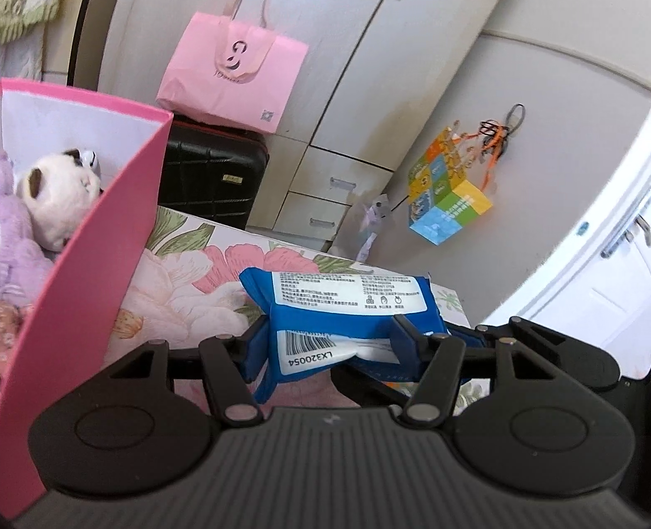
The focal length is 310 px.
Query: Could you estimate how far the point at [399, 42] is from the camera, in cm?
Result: 71.7cm, roughly.
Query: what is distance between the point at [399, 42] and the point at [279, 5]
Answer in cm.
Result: About 36.4cm, straight-line.
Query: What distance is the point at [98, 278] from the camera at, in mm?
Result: 128mm or so.
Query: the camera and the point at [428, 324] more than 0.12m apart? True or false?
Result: True
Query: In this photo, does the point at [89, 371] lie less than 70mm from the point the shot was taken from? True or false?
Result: False
